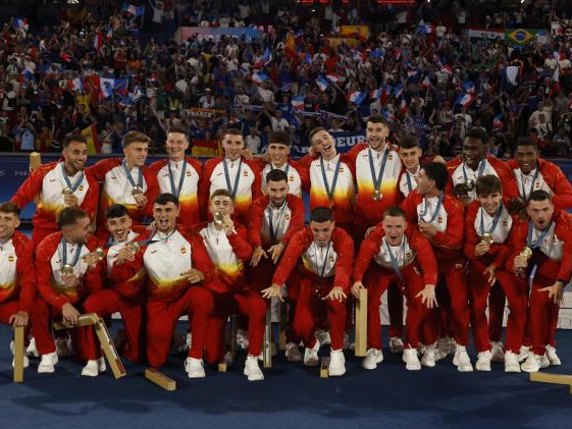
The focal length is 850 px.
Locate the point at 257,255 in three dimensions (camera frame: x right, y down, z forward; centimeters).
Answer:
(-25, 36, 760)

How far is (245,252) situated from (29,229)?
8.65 metres

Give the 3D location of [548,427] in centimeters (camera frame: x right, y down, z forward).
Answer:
(181, 147, 583)

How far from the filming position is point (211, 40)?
22449 millimetres

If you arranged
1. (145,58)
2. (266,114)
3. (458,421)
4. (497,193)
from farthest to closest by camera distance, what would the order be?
1. (145,58)
2. (266,114)
3. (497,193)
4. (458,421)

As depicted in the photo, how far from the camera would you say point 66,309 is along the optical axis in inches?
283

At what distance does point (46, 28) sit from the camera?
2365 cm

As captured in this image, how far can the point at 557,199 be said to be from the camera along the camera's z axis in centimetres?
784

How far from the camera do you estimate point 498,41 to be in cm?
2129

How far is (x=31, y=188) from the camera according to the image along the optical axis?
27.3ft

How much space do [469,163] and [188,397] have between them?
11.4 feet

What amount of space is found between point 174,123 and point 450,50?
7.92 meters

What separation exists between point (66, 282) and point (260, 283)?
1757 mm

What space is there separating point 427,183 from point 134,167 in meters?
2.85

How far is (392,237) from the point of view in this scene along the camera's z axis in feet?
24.3

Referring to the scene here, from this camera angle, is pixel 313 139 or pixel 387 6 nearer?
pixel 313 139

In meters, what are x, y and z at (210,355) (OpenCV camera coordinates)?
(-0.66, 1.23, 7.46)

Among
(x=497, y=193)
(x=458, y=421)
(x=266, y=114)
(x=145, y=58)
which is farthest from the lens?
(x=145, y=58)

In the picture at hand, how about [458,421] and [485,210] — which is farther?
[485,210]

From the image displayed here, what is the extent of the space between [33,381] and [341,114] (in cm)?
1245

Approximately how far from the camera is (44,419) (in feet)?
19.8

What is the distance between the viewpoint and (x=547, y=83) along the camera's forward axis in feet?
61.8
